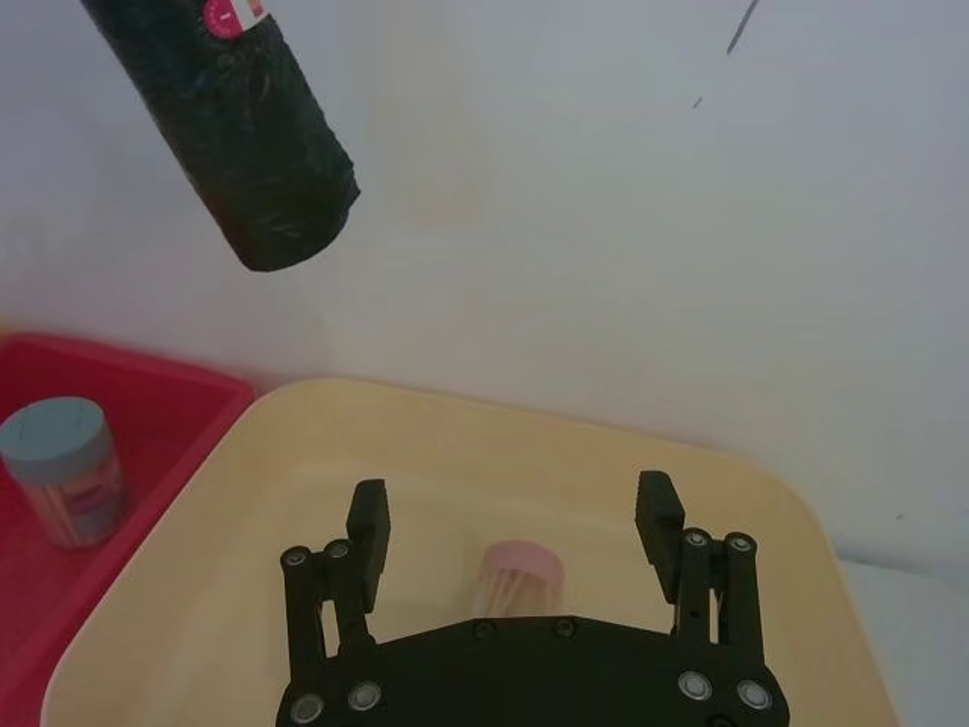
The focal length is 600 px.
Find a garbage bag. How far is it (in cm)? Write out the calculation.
Pixel: (243, 137)
Opposite edges: (170, 144), (298, 66)
Apparent size = sqrt((298 - 170)**2 + (144 - 66)**2) = 150 px
True size ~ 4.2 cm
Depth = focal length * true size / apparent size = 600 * 4.2 / 150 = 16.8 cm
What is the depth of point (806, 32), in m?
0.26
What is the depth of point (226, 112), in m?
0.16
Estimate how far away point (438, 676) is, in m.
0.10
